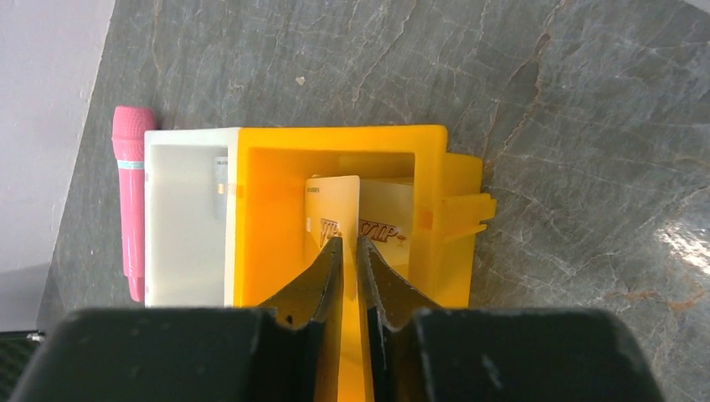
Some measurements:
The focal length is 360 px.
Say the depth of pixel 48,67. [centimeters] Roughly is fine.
50 cm.
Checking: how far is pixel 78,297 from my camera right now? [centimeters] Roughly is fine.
Roughly 66 cm.
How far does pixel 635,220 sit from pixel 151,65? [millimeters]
I get 491 mm.
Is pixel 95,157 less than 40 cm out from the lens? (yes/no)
No
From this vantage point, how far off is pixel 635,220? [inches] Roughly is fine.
I'd estimate 6 in.
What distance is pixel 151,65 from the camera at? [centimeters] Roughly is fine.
I'd estimate 43 cm.
